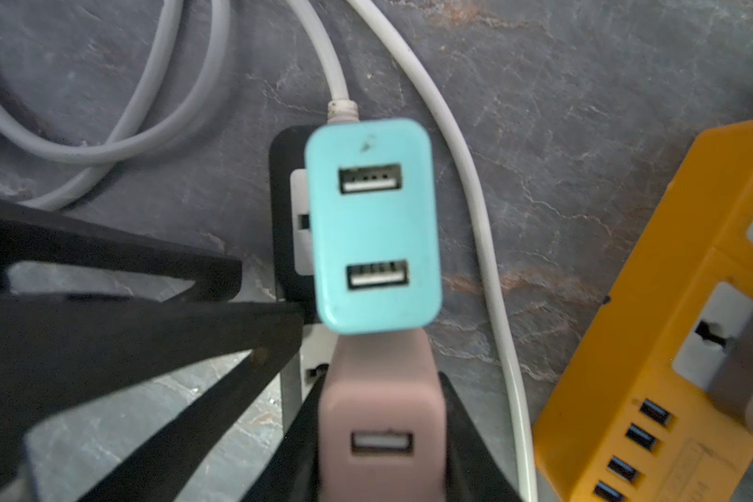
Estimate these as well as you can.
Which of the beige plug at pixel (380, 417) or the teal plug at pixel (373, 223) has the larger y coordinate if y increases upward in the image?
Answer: the teal plug
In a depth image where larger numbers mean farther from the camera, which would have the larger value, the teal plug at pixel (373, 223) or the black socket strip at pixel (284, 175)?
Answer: the black socket strip
